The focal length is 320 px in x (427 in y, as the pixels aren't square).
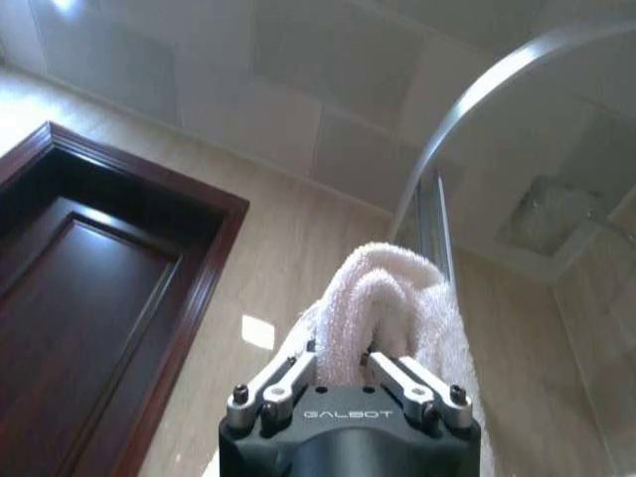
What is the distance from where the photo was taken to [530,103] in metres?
1.09

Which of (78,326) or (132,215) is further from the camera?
(132,215)

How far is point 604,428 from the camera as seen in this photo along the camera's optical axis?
111.2cm

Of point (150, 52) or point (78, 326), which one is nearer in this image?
point (78, 326)

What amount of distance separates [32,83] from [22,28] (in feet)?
0.53

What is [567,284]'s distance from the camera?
1.40 m

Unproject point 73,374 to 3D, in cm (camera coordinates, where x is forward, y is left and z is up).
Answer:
(92.9, 71.6, -28.1)

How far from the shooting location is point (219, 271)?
109.9 centimetres

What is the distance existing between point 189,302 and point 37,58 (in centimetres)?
118.7

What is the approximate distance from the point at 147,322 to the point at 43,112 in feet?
2.88

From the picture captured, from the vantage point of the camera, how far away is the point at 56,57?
1.39m

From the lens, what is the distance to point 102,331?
1014mm

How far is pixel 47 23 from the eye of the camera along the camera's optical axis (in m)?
1.32

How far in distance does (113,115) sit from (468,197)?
1541 mm

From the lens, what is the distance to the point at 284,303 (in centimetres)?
109.7

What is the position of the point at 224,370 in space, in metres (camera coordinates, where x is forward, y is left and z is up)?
(0.923, 0.277, -0.269)

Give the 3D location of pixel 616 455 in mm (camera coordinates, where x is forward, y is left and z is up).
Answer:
(1063, -970, -520)

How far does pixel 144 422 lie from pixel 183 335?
7.83 inches

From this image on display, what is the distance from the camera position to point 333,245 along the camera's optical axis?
129.7cm

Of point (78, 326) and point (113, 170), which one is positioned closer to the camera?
point (78, 326)

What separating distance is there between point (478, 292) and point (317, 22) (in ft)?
3.34
